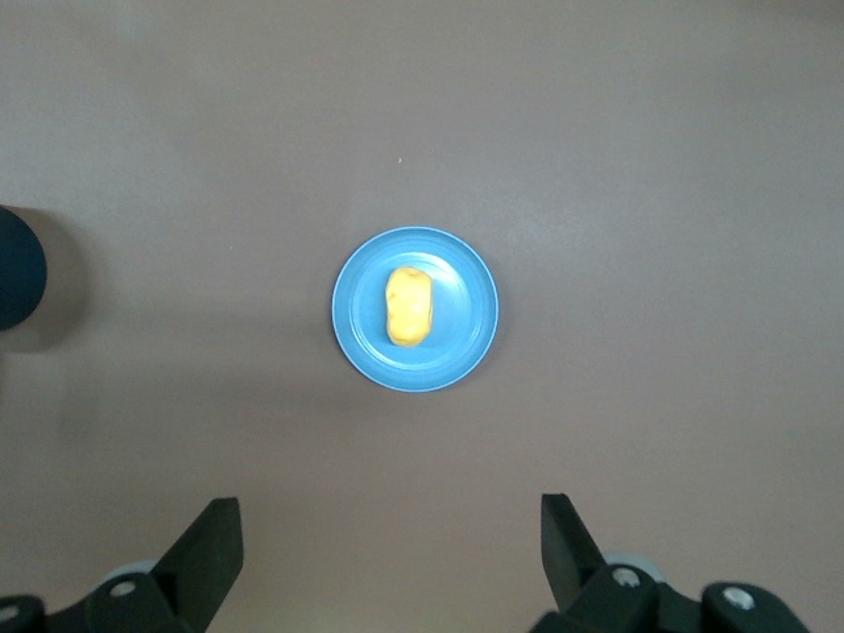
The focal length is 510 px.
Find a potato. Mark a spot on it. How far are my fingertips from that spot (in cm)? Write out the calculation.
Where the fingertips would meet: at (391, 504), depth ≈ 16.4 cm
Potato: at (410, 307), depth ≈ 57.0 cm
Ahead = object depth - fingertip depth = 57.0 - 16.4 = 40.6 cm
Right of the fingertips ≈ -0.5 cm
Down from the fingertips ≈ -7.2 cm
Total distance = sqrt(ahead^2 + right^2 + down^2) = sqrt(40.6^2 + (-0.5)^2 + (-7.2)^2) = 41.2 cm
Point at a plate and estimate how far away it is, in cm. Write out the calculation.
Position in the image: (463, 350)
Edges: (331, 309), (499, 309)
Apparent size = 499 - 331 = 168 px
Physical size ≈ 19.9 cm
Distance from the camera = focal length * physical size / apparent size = 510 * 19.9 / 168 = 60.4 cm
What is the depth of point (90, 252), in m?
0.620
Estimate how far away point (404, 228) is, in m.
0.596
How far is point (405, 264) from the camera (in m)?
0.615
